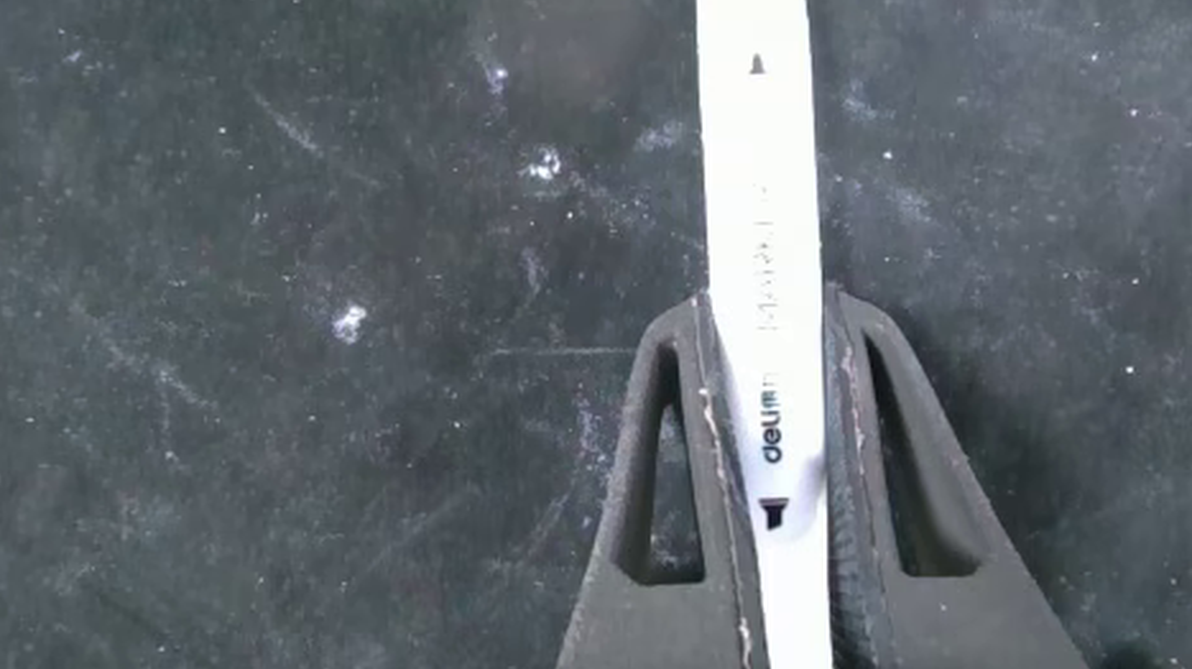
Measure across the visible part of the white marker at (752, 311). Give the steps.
Real size ≈ 1.4 cm
Opposite edges: (714, 313), (821, 309)
Size in the image = sqrt((821 - 714)^2 + (313 - 309)^2) = 107 px
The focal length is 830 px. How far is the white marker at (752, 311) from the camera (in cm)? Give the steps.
Depth = focal length * real size / size in the image = 830 * 1.4 / 107 = 10.9 cm
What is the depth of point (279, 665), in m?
0.12
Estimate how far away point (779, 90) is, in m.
0.11
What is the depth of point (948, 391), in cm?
12.6
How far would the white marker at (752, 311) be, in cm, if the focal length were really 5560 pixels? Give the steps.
Depth = focal length * real size / size in the image = 5560 * 1.4 / 107 = 72.7 cm
